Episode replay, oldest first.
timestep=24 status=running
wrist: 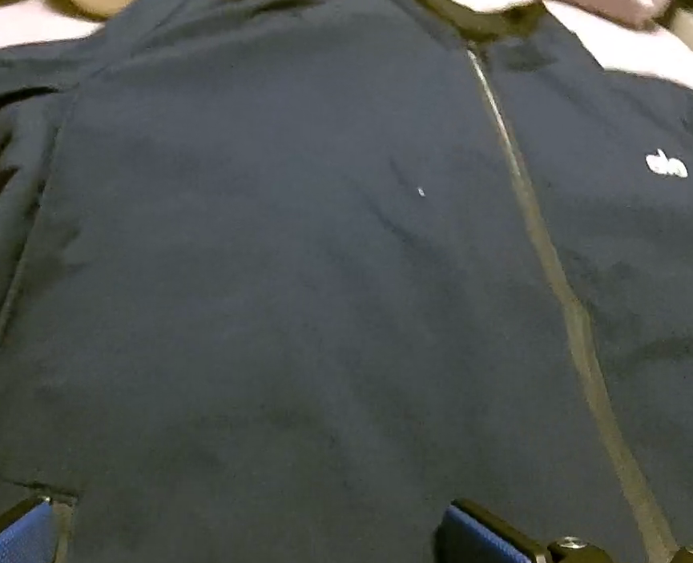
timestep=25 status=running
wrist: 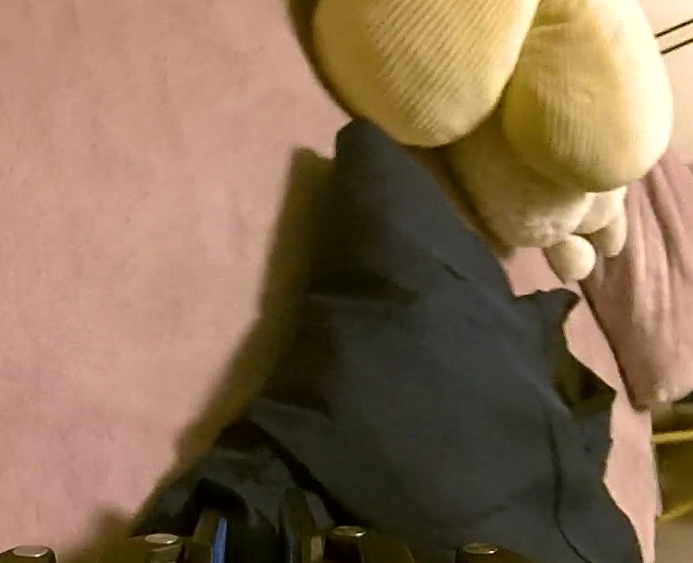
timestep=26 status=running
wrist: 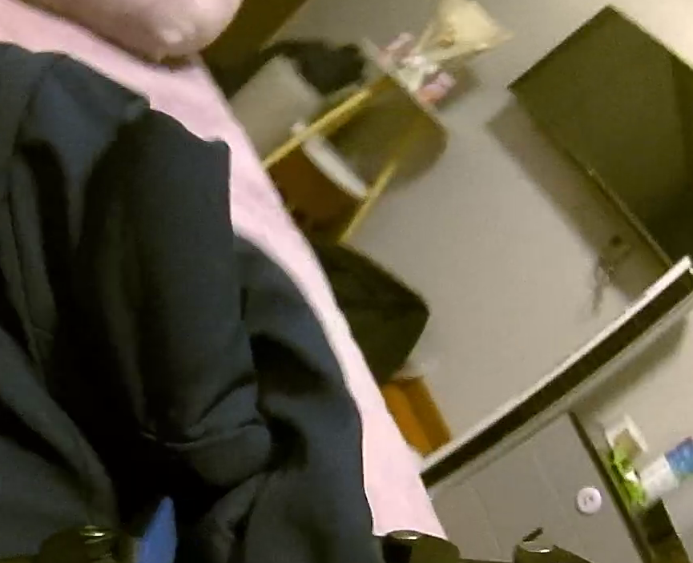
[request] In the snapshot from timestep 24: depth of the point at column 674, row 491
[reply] 17 centimetres
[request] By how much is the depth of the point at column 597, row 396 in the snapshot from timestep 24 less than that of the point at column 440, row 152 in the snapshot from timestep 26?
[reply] 204 centimetres
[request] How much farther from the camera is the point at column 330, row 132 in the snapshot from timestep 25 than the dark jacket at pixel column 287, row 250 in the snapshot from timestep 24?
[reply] 16 centimetres
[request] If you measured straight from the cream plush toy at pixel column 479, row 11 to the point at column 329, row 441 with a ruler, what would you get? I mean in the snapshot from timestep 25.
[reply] 33 centimetres
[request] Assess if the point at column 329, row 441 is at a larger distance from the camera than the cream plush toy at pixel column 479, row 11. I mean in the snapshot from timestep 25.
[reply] Nope
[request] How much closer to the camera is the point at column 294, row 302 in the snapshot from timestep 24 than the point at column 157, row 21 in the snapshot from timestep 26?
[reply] 51 centimetres
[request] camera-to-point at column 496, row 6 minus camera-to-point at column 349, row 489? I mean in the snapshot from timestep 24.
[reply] 48 centimetres
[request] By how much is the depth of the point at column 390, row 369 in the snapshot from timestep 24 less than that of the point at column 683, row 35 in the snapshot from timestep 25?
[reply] 149 centimetres
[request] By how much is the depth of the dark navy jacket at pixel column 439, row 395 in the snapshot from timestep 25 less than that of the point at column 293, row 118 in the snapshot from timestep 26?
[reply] 201 centimetres
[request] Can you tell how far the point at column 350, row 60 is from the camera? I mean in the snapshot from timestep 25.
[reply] 40 centimetres
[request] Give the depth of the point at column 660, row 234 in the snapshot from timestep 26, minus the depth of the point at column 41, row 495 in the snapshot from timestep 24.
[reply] 145 centimetres
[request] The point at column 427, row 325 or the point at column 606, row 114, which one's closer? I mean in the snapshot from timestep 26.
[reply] The point at column 606, row 114
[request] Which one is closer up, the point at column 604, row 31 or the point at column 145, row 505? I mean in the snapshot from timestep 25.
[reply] The point at column 145, row 505
